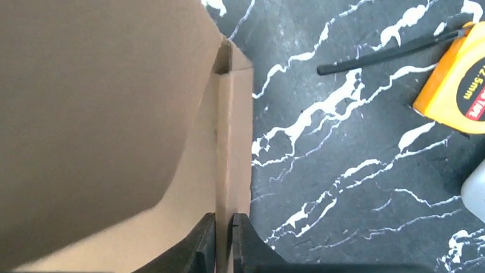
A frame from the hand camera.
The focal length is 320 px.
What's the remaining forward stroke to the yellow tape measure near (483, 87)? I'd say 7.7 centimeters.
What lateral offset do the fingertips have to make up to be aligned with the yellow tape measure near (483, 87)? 15.0 centimeters to the right, more or less.
